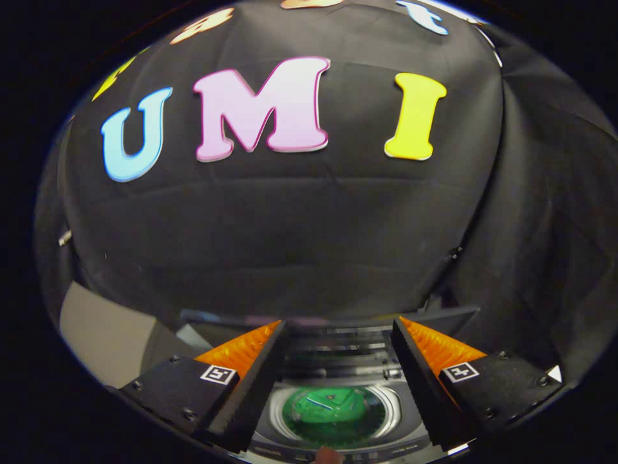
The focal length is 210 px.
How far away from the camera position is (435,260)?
28.56 inches

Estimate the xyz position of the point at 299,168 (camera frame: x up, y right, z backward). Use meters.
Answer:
(0.187, -0.030, -0.524)

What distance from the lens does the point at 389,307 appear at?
910 millimetres

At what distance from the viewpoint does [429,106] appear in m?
0.393

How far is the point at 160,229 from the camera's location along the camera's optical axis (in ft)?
2.014

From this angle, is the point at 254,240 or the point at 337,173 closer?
the point at 337,173

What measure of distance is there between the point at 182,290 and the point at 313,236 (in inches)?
26.24

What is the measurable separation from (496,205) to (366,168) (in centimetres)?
46.8

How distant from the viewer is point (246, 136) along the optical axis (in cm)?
46.7

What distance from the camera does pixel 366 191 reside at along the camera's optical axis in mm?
563

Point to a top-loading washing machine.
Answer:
(337, 444)

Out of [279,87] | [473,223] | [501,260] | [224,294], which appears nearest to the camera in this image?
[279,87]

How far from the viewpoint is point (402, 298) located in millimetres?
868

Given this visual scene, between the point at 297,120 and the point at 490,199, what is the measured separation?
2.169 feet

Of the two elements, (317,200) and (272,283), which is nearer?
(317,200)

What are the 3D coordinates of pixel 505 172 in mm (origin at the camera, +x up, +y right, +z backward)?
(232, 598, -419)

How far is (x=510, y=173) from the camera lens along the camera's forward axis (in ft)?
1.313

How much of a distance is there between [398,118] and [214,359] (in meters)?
0.601
